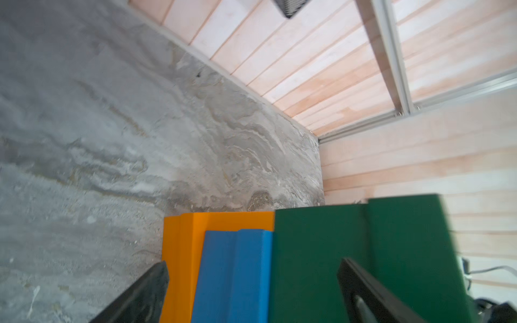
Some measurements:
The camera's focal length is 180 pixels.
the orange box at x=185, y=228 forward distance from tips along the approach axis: 13.4 centimeters
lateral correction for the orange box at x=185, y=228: left
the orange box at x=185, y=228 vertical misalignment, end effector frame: 10.8 centimeters down
